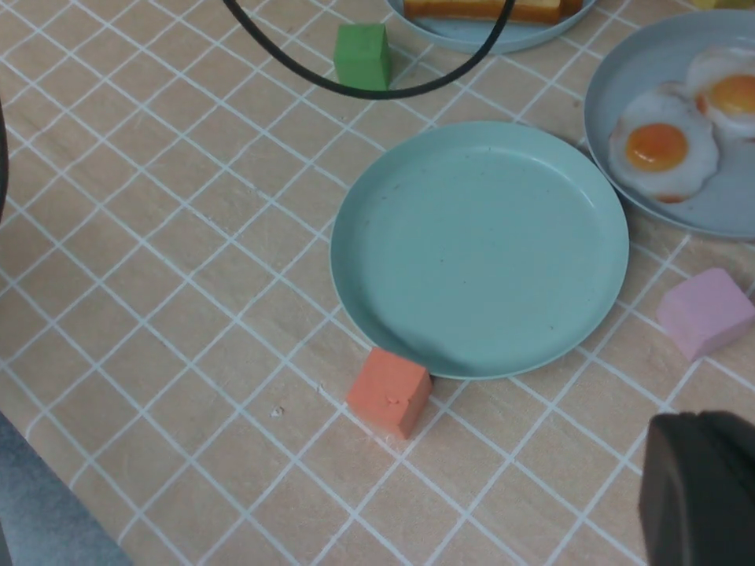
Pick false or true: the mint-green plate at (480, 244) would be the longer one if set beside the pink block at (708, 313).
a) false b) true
b) true
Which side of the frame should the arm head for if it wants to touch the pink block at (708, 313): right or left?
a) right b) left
a) right
